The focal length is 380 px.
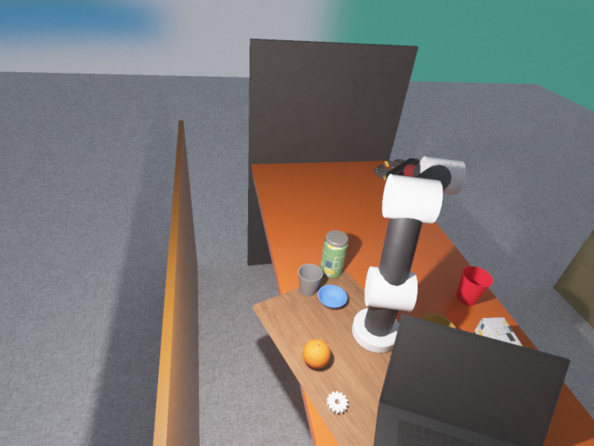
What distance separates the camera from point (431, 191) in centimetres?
83.3

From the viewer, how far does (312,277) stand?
1190 millimetres

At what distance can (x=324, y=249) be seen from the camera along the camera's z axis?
1.188 meters

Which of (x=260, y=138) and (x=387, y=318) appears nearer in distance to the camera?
(x=387, y=318)

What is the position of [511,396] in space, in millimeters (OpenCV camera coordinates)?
(474, 384, 849)

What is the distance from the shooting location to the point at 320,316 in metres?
1.112

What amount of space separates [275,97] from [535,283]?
186.0cm

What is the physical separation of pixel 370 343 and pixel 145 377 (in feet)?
3.484

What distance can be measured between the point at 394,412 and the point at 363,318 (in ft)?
0.839

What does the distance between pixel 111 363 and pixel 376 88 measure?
164.7cm

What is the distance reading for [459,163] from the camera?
1089 mm

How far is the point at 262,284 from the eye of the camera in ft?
6.801

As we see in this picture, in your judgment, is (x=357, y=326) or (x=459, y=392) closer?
(x=459, y=392)

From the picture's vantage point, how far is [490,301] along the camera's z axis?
121.8 cm

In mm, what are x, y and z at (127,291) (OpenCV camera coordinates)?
(-863, 350, 1953)

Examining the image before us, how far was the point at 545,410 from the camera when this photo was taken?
838 mm

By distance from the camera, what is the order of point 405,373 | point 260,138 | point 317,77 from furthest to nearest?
point 260,138 → point 317,77 → point 405,373
